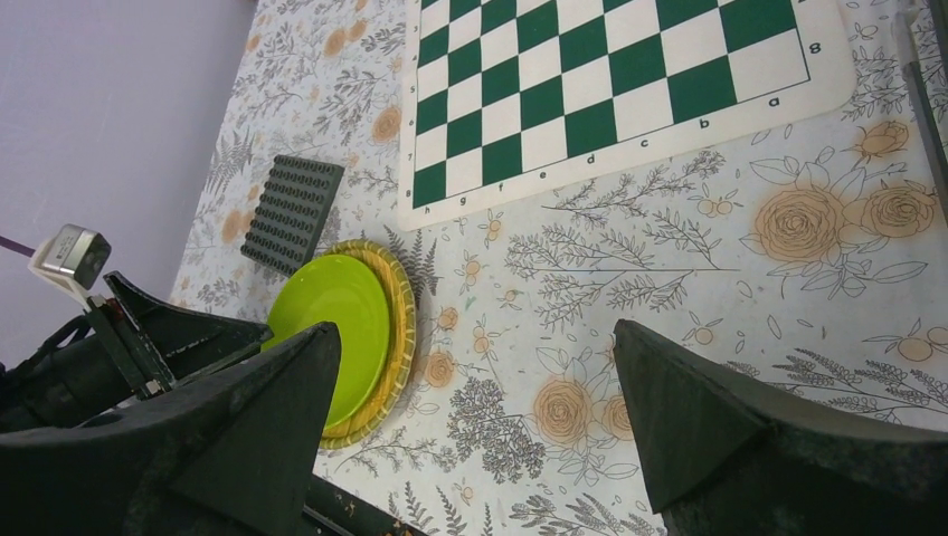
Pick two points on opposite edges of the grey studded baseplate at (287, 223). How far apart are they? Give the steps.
Actual size ≈ 12.4 cm
Endpoints: (271, 267), (311, 161)
Size in the image = sqrt((311 - 271)^2 + (267 - 161)^2) = 113 px
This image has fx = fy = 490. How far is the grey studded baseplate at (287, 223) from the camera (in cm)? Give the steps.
Distance from the camera = focal length * actual size / size in the image = 490 * 12.4 / 113 = 53.8 cm
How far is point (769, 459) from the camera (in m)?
0.069
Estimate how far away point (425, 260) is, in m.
0.405
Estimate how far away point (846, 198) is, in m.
0.246
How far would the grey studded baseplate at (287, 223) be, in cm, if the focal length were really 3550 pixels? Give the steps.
Distance from the camera = focal length * actual size / size in the image = 3550 * 12.4 / 113 = 389.6 cm
